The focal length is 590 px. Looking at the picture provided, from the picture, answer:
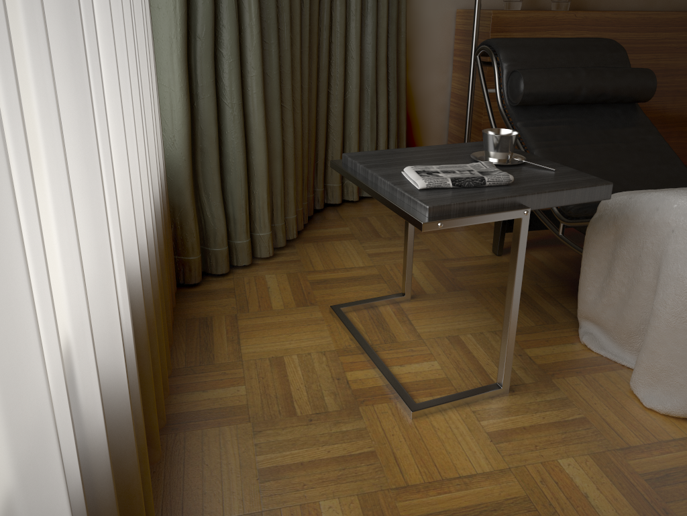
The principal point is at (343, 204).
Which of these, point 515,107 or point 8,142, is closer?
point 8,142

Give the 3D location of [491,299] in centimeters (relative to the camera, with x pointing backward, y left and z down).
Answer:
(-196, -49, 32)

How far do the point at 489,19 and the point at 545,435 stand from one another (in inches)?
80.2

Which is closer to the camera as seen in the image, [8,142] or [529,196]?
[8,142]

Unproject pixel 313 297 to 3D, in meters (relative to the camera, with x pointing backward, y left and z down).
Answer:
(-1.96, 0.10, 0.31)

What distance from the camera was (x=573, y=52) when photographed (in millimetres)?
2308

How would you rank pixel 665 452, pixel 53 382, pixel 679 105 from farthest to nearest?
1. pixel 679 105
2. pixel 665 452
3. pixel 53 382

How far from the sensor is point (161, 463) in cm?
125

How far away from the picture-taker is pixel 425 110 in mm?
3331

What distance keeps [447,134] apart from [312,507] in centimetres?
255

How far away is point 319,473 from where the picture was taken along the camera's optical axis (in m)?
1.23

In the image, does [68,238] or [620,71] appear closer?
[68,238]

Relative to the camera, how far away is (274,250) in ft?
7.67

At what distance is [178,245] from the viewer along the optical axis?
77.5 inches

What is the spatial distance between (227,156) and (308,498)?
3.87 feet

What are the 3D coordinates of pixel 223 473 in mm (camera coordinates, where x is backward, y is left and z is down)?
(-1231, 250, 557)

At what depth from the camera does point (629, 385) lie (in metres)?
1.53

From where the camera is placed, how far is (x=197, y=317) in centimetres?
184

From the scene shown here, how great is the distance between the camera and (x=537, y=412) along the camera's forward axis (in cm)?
142

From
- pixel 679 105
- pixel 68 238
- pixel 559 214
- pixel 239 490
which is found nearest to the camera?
pixel 68 238

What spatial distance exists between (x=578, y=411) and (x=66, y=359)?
48.3 inches

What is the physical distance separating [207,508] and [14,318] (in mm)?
919

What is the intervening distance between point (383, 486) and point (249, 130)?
1.27 m
